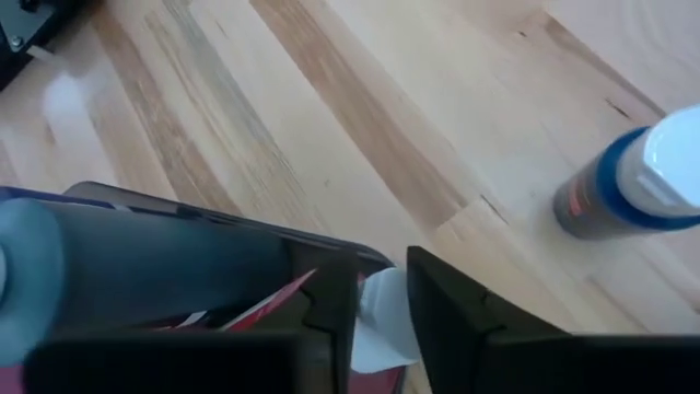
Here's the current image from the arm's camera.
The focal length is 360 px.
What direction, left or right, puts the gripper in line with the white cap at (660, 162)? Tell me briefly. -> To grasp the white cap at (660, 162), the jaws have to slide right.
